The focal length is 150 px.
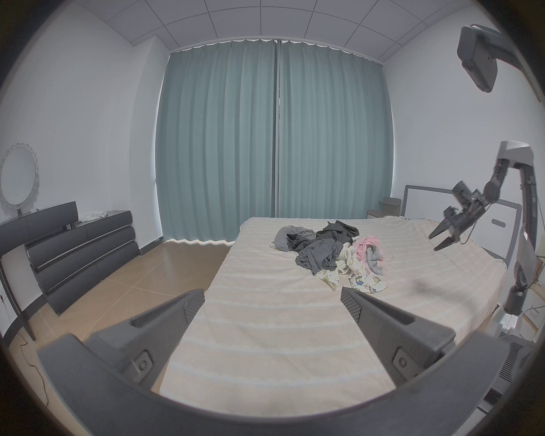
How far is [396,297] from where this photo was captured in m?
0.39

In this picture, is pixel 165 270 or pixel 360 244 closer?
pixel 360 244

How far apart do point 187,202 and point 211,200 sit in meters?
0.34

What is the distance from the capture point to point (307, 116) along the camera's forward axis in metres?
1.54

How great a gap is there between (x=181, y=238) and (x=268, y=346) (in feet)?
6.77

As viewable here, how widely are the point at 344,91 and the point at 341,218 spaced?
68.72 inches

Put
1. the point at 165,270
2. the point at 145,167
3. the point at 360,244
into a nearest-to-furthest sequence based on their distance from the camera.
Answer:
the point at 360,244 < the point at 165,270 < the point at 145,167

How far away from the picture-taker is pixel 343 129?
1.58m

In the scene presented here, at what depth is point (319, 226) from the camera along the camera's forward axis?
4.066 ft

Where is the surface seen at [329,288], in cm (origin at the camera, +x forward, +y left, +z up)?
(48.5, -21.1, -25.9)

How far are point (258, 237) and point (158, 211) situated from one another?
168.4 centimetres

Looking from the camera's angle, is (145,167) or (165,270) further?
(145,167)

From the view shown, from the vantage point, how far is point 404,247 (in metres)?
0.77

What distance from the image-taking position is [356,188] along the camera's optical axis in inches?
69.50

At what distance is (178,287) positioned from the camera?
1.01 meters

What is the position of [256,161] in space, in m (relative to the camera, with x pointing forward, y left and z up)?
(1.648, 0.174, 0.659)

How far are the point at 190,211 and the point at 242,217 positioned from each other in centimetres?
71.5

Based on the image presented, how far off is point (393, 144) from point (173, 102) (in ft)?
10.27

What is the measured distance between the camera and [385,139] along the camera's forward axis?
5.326 feet

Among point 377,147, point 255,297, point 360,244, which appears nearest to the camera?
point 255,297

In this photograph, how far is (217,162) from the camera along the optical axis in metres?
1.65

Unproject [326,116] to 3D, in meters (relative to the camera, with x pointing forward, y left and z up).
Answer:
(1.539, -0.680, 1.263)
